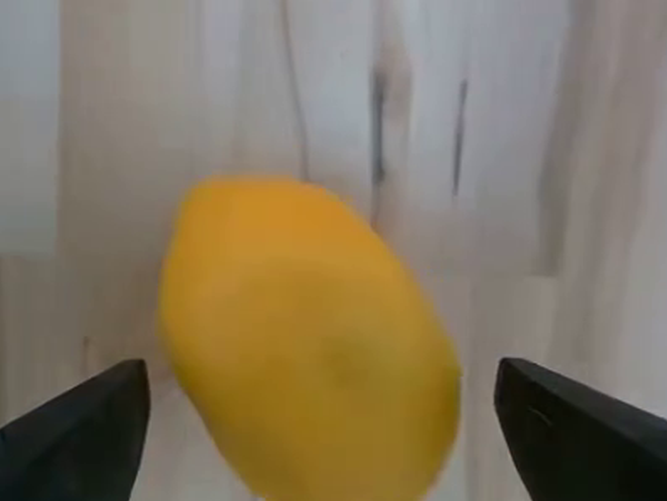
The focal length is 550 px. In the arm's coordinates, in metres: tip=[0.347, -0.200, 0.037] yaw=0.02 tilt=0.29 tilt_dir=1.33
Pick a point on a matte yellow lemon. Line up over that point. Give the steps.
Matte yellow lemon: at (308, 345)
Going straight down, the gripper lands at: (323, 388)
Gap right in the image ≈ -0.005 m
Gap up in the image ≈ 0.011 m
Image right, in the arm's axes = (cos(yaw), sin(yaw)) = (cos(0.02), sin(0.02)) = (1.000, 0.020)
Image up, in the arm's axes = (-sin(yaw), cos(yaw)) = (-0.020, 1.000)
Move = gap right * image right + gap up * image up = -0.005 * (1.000, 0.020) + 0.011 * (-0.020, 1.000) = (-0.005, 0.011) m
Goal = tip + move = (0.347, -0.200) + (-0.005, 0.011) = (0.342, -0.189) m
Length of the move = sqrt((-0.005)^2 + 0.011^2) = 0.012 m
Already lined up (within 0.02 m)? 0.012 < 0.02, so yes
